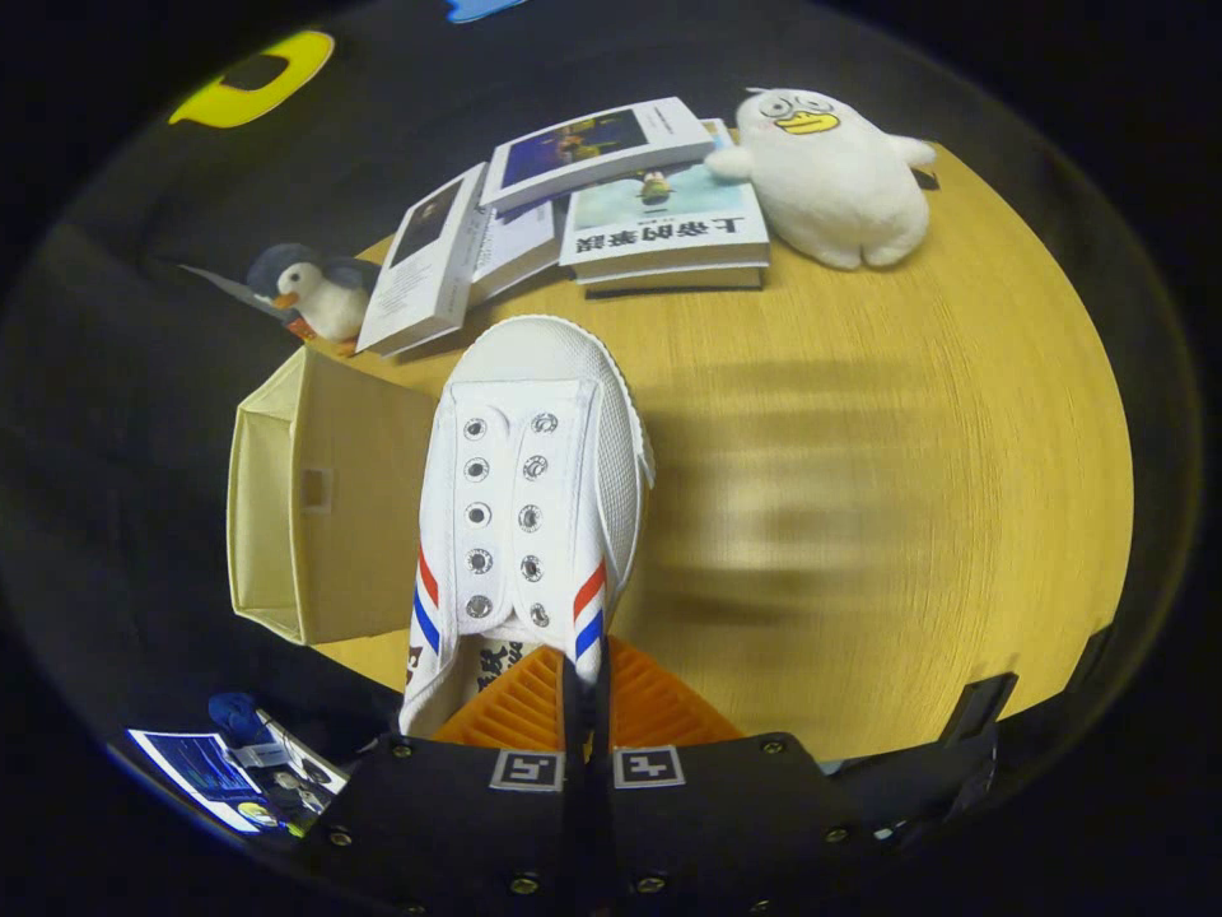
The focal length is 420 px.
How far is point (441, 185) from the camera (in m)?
0.528
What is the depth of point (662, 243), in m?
0.271
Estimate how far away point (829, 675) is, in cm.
24.5
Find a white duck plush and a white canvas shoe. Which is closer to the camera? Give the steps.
White duck plush: at (821, 212), depth ≈ 21.1 cm
White canvas shoe: at (539, 479), depth ≈ 13.2 cm
Comparison: 13.2 < 21.1
Closer: white canvas shoe
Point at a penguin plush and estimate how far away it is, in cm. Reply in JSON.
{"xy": [317, 288], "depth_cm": 41.2}
